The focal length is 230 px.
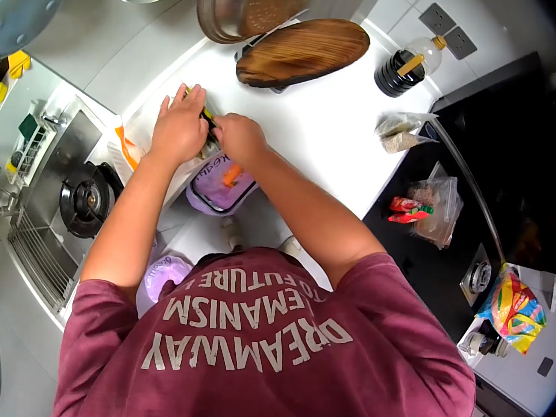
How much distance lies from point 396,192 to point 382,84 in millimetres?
328

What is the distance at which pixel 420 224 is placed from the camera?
575 mm

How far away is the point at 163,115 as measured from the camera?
1.050 ft

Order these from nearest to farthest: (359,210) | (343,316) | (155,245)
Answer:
(343,316)
(359,210)
(155,245)

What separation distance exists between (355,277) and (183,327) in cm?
20.4

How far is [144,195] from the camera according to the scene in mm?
269

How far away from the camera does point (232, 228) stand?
1.230m

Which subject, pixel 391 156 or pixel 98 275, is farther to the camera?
pixel 391 156

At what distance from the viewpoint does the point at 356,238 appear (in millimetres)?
290

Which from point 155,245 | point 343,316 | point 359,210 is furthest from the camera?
point 155,245

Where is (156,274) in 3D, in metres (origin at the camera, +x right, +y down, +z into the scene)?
(-0.615, 0.339, 1.027)

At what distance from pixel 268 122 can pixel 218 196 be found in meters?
0.288

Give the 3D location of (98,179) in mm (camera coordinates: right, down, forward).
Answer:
(-543, -94, 545)

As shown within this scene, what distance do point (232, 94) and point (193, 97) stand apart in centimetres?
21.0

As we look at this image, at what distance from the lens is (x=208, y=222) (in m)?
1.190

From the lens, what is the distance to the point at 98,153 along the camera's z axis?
63.6 centimetres

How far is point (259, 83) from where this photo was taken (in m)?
0.391

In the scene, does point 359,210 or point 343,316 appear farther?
point 359,210

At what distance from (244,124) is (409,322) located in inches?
14.45

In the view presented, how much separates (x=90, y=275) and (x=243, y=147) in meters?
0.300

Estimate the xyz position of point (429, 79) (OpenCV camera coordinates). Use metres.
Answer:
(0.525, -0.432, 0.567)

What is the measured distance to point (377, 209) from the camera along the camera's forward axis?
0.623 meters
